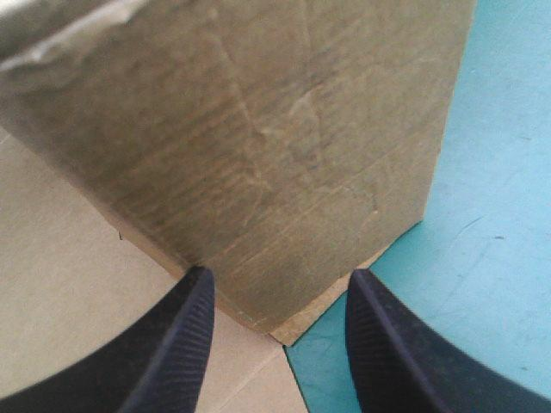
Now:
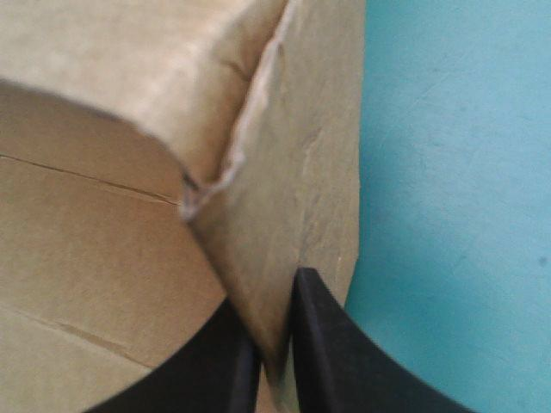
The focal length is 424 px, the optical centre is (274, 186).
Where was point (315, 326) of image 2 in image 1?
on the gripper
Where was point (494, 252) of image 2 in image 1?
out of view
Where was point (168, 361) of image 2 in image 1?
on the gripper
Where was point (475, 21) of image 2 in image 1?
out of view
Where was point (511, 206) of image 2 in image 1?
out of view
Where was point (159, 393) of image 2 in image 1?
on the gripper
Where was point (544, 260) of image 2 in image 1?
out of view
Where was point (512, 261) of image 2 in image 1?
out of view
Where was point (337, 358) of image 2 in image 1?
on the gripper
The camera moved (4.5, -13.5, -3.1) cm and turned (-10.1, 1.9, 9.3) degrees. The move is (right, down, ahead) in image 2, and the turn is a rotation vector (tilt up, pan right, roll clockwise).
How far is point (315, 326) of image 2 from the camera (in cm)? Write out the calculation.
Match in image 1: it moves with the camera, so can't triangulate
Estimated depth ≈ 8.7 cm
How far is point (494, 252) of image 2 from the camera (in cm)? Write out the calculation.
Match in image 1: out of view, so can't triangulate
Estimated depth ≈ 22.7 cm
